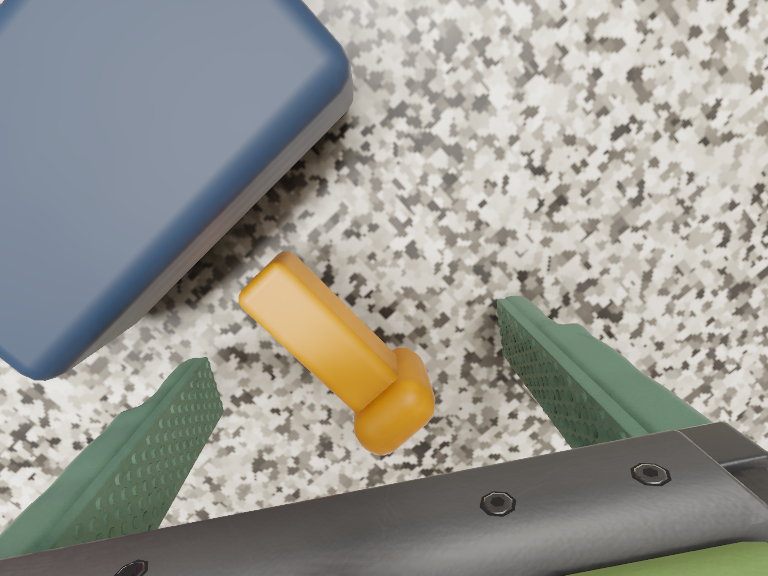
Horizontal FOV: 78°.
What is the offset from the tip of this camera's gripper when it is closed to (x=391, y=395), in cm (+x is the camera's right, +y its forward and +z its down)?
(1.2, -3.1, 0.8)

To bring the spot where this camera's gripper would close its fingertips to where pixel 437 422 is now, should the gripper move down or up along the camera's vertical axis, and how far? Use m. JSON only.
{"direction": "down", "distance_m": 0.033}

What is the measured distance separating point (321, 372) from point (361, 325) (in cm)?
2.3

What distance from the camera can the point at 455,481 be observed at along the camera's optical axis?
7.0 cm

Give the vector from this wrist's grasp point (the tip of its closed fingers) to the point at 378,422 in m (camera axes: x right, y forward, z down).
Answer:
(0.008, -0.032, 0.017)

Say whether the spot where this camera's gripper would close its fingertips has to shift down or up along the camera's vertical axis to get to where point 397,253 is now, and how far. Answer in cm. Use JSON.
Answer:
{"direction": "up", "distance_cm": 4.0}

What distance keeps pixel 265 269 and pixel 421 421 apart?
6.9 centimetres

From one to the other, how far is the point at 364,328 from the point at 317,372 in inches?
0.95

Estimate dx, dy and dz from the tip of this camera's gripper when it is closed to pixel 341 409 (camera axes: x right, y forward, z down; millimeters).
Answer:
(-8, 23, 26)

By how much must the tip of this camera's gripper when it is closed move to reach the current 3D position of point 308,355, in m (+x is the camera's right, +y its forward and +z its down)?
(-0.014, -0.031, -0.005)

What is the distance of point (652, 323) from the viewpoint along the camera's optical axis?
202 millimetres

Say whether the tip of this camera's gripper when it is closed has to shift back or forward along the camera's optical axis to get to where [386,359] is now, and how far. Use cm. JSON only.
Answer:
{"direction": "back", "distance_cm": 2.2}

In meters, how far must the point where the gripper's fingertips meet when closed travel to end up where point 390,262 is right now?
0.039

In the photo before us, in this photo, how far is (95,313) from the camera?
0.429ft

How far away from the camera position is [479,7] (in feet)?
0.555

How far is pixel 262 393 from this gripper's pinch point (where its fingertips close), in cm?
5.0

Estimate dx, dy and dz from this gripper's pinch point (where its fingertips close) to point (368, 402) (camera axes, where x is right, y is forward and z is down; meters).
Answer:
(0.005, -0.026, 0.012)

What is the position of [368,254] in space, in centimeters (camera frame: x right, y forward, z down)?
(-0.6, 19.0, -1.3)

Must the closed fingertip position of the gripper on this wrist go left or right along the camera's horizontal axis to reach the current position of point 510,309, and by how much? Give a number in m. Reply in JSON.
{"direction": "right", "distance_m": 0.054}

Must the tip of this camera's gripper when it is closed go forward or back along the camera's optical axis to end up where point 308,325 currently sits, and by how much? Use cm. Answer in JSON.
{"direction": "back", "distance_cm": 3.4}
